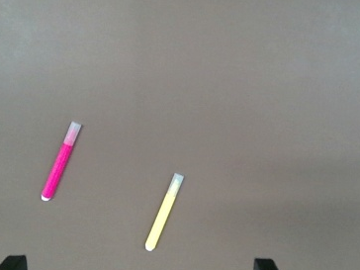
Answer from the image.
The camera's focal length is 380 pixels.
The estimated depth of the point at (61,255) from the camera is 62 cm.
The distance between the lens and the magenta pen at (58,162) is 59 cm.
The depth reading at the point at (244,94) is 59 cm.
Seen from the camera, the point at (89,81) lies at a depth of 58 cm.
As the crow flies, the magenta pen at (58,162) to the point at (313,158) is 40 cm.
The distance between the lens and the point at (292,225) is 63 cm.
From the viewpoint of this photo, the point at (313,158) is 61 cm away.
